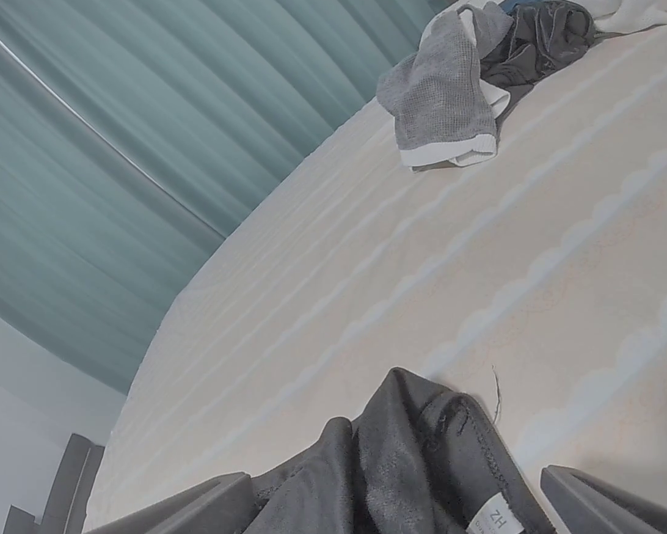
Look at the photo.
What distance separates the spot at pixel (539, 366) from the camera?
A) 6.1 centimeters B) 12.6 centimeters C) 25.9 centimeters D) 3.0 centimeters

B

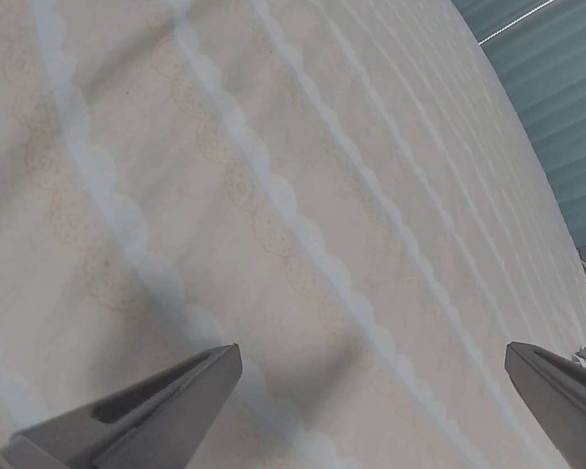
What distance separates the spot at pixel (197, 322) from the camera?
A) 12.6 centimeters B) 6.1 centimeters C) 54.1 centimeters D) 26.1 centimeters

A

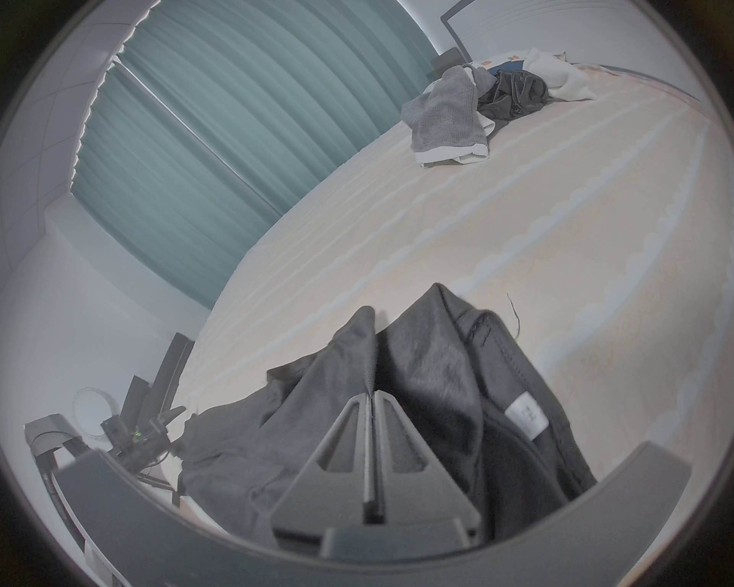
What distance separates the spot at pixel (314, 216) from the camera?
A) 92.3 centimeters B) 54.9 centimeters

B

